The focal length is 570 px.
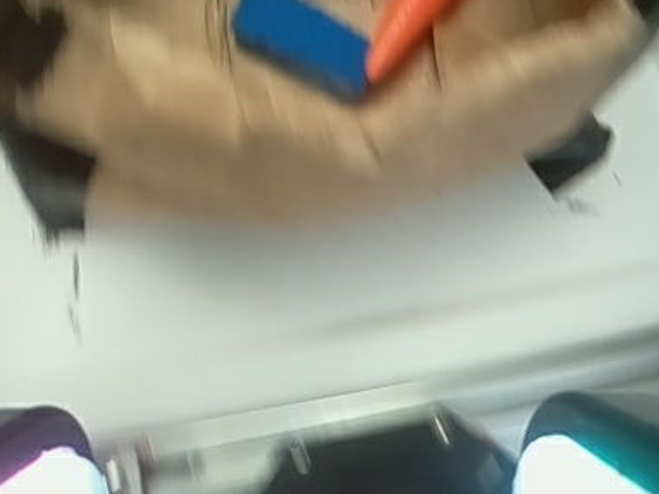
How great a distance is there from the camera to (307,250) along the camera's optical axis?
0.264 m

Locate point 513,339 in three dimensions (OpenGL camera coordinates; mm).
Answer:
(84, -42, -262)

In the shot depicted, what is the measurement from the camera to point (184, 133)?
0.148 metres

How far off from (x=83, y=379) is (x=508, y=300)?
0.648ft

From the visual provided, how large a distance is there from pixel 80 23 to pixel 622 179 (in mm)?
247

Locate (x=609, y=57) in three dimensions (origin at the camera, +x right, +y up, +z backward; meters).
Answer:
(0.075, 0.051, -0.153)

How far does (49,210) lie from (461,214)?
0.188 metres

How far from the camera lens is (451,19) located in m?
0.278

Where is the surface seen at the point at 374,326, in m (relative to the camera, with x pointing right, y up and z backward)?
(0.020, -0.036, -0.260)

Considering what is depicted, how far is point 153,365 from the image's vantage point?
25.2 cm

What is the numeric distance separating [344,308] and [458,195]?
76 millimetres

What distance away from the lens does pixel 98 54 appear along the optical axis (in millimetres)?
147

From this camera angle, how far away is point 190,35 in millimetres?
269

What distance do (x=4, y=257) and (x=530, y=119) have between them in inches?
9.21

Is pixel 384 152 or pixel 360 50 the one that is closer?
pixel 384 152

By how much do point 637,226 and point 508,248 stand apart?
64 mm

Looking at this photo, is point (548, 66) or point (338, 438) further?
point (338, 438)

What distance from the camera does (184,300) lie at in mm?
258

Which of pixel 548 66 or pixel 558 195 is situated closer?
pixel 548 66

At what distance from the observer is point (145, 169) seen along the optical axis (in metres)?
0.168

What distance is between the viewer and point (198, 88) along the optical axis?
0.472 ft
